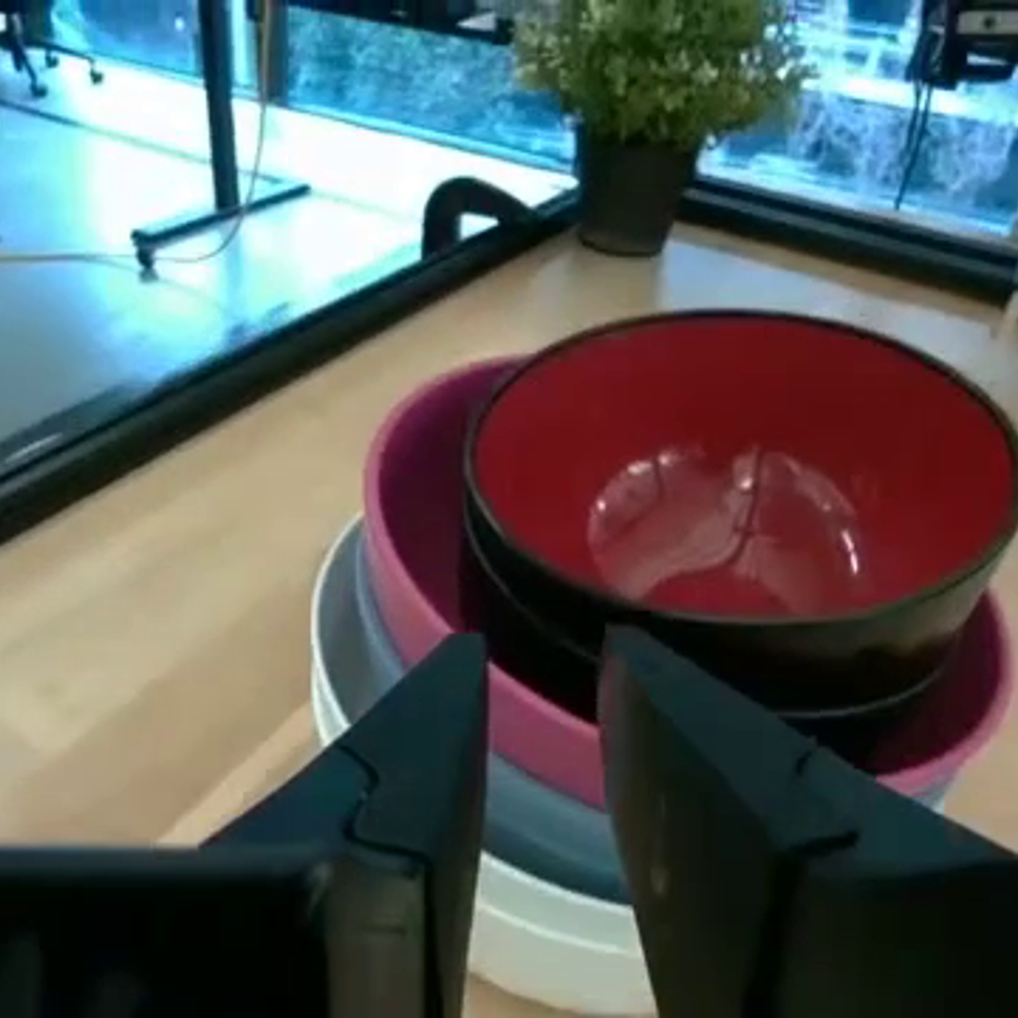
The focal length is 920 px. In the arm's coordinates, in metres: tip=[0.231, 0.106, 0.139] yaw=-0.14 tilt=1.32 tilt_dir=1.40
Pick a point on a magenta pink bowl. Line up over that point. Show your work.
Magenta pink bowl: at (544, 739)
Spot straight below the gripper: below the image
Gap right in the image ≈ 0.010 m
Gap up in the image ≈ 0.034 m
Image right, in the arm's axes = (cos(yaw), sin(yaw)) = (cos(-0.14), sin(-0.14)) = (0.990, -0.140)
Image up, in the arm's axes = (-sin(yaw), cos(yaw)) = (0.140, 0.990)
Move = gap right × image right + gap up × image up = 0.010 × (0.990, -0.140) + 0.034 × (0.140, 0.990) = (0.015, 0.032) m
Goal = tip + move = (0.231, 0.106) + (0.015, 0.032) = (0.246, 0.138) m
Distance to move = √(0.015² + 0.032²) = 0.035 m
Lined up to begin with (within 0.02 m)? 0.035 ≥ 0.02, so no
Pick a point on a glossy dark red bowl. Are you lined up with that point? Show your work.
Glossy dark red bowl: at (745, 476)
Spot straight below the gripper: below the image
Gap right in the image ≈ 0.072 m
Gap up in the image ≈ 0.127 m
Image right, in the arm's axes = (cos(yaw), sin(yaw)) = (cos(-0.14), sin(-0.14)) = (0.990, -0.140)
Image up, in the arm's axes = (-sin(yaw), cos(yaw)) = (0.140, 0.990)
Move = gap right × image right + gap up × image up = 0.072 × (0.990, -0.140) + 0.127 × (0.140, 0.990) = (0.089, 0.116) m
Goal = tip + move = (0.231, 0.106) + (0.089, 0.116) = (0.320, 0.222) m
Distance to move = √(0.089² + 0.116²) = 0.146 m
Lined up (within 0.02 m)? 0.146 ≥ 0.02, so no
